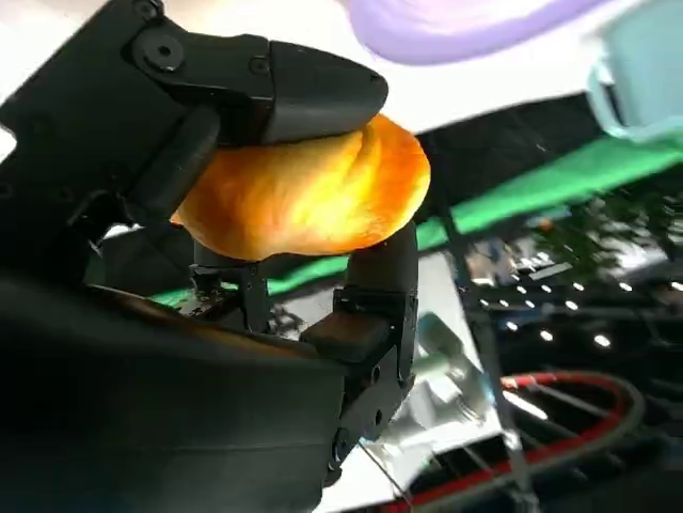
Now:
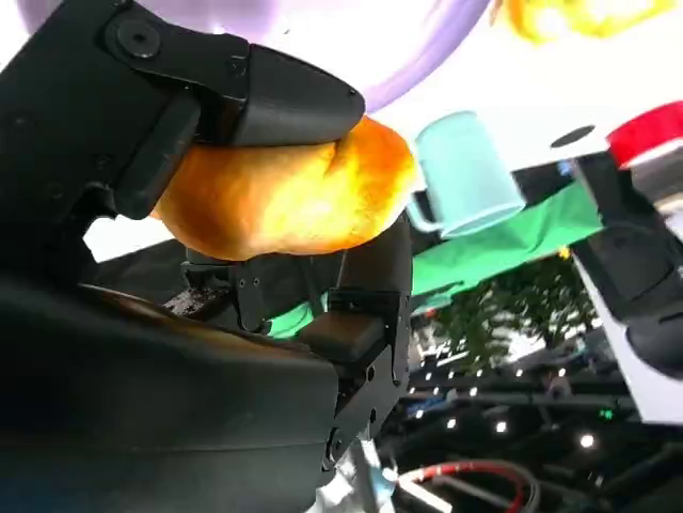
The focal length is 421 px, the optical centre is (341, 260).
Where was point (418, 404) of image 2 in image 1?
[512, 317]
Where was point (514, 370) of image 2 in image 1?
[621, 284]
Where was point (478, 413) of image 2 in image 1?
[578, 326]
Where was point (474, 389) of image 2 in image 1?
[574, 303]
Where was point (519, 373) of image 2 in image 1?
[627, 287]
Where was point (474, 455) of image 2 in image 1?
[571, 367]
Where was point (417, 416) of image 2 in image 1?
[512, 328]
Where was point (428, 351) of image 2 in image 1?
[521, 264]
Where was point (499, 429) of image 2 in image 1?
[601, 343]
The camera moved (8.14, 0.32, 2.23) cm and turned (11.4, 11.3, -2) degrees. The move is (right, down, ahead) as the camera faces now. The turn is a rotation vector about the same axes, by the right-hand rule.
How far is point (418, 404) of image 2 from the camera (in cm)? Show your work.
Match in image 1: (512, 317)
Lens distortion: small
Corrected for the turn = (512, 317) rotated by (-11.4, -11.3, 2) degrees = (423, 405)
Disparity in x = 423 - 418 = 5 px, too small to triangulate
Depth by eye ≈ 536.3 cm
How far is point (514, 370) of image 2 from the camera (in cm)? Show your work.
Match in image 1: (621, 284)
Lens distortion: small
Corrected for the turn = (621, 284) rotated by (-11.4, -11.3, 2) degrees = (518, 371)
Disparity in x = 518 - 514 = 4 px, too small to triangulate
Depth by eye ≈ 480.4 cm
